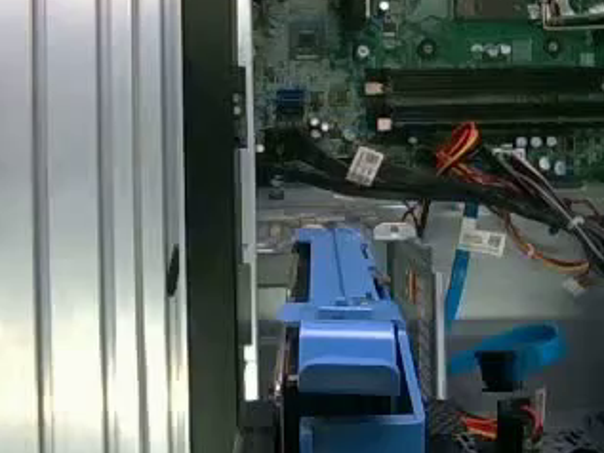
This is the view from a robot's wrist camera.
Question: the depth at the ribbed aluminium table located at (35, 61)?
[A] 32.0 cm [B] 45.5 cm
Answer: [B]

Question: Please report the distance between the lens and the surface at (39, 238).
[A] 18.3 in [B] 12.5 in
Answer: [A]

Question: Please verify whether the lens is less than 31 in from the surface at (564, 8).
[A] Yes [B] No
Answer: [A]

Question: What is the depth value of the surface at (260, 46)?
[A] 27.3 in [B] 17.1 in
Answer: [B]

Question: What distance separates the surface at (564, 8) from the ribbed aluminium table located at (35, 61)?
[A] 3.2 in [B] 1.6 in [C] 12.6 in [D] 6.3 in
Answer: [C]

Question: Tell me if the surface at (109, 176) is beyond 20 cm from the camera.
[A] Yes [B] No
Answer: [A]

